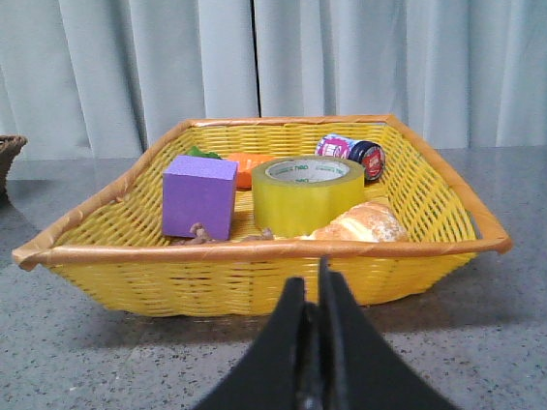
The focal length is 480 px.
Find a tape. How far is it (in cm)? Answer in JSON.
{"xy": [307, 192], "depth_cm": 41.2}
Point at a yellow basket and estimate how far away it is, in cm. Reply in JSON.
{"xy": [116, 236], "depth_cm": 37.0}
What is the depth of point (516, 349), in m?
0.280
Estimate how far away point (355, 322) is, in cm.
8.8
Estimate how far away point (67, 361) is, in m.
0.287
